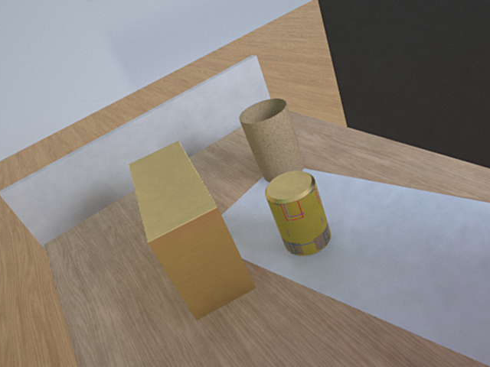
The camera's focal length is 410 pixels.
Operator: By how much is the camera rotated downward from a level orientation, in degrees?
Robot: ~31 degrees
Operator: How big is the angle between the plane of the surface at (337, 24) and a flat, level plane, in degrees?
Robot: ~90 degrees
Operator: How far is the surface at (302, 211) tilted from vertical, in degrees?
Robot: ~0 degrees
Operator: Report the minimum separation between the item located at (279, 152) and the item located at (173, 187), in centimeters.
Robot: ~11.6 cm
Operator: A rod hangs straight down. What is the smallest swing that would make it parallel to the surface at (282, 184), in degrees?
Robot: ~90 degrees
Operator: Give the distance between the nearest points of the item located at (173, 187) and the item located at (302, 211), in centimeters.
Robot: ~6.9 cm
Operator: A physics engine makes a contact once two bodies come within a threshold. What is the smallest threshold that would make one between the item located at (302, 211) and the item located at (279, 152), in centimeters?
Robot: ~13.7 cm
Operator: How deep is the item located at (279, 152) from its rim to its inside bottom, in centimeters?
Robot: ~13.6 cm
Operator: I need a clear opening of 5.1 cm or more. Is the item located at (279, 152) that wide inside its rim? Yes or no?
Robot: yes
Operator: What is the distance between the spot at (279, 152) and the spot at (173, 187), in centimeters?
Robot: ~23.8 cm
